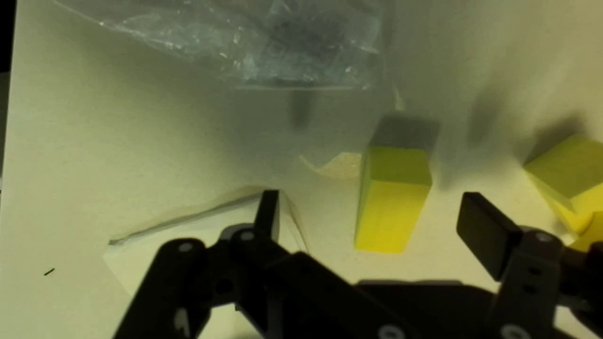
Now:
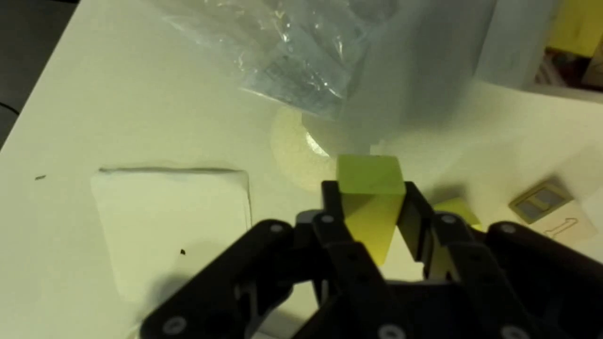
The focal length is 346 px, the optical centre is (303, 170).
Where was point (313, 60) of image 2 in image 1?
[325, 15]
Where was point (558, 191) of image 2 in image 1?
out of view
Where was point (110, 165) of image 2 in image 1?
[120, 235]
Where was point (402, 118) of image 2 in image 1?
[468, 53]
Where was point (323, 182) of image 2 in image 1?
moved
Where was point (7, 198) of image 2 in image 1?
[21, 306]
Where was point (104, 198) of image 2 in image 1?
[125, 274]
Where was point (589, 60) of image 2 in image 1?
out of view
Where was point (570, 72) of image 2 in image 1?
out of view
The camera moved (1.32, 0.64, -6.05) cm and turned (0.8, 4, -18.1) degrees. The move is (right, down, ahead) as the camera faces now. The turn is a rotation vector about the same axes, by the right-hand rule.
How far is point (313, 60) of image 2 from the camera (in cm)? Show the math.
Same point in image 1: (325, 15)
Lens distortion: small
Corrected for the turn = (325, 15) rotated by (-0.8, -4, 18.1) degrees = (347, 32)
Parallax in x = 347 − 313 = 34 px
Pixels from centre = 347 − 303 = 44 px
Depth = (focal length × move right − pixels from centre × move ahead) / parallax = (346 × 1.32 − 44 × (-6.05)) / 34 = (456.72 − (-266.2)) / 34 = 722.92 / 34 = 21.3 cm
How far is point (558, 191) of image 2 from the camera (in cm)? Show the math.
Same point in image 1: out of view, so can't triangulate
Depth by eye ≈ 21.9 cm
